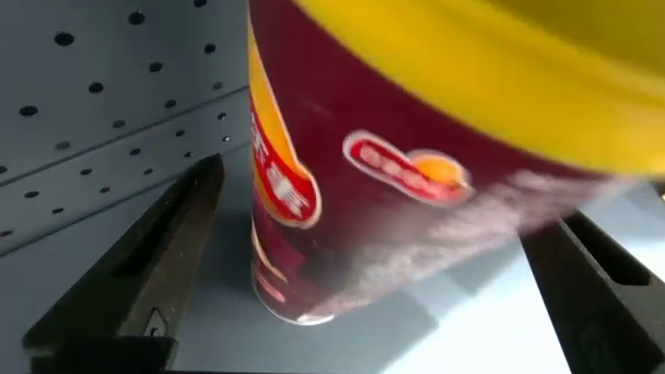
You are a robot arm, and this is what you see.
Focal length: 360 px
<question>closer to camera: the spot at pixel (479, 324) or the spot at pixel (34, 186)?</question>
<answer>the spot at pixel (34, 186)</answer>
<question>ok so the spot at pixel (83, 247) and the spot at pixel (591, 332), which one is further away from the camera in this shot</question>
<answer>the spot at pixel (83, 247)</answer>
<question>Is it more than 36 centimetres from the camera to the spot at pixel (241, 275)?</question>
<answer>nope</answer>
